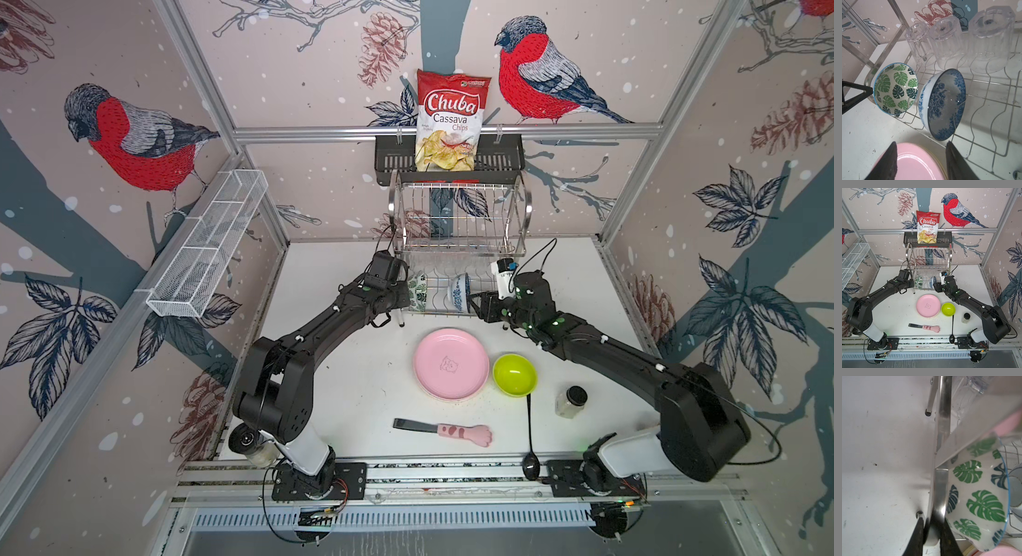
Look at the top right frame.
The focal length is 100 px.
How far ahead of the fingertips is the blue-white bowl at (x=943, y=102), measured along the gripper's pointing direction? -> That'd be 0.130 meters.
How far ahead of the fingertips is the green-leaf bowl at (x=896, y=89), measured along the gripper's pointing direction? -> That'd be 0.197 meters.
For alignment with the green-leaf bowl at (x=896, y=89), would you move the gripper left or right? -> The green-leaf bowl at (x=896, y=89)? left.
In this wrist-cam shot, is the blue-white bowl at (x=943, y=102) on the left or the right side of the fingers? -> Pretty sure it's right.
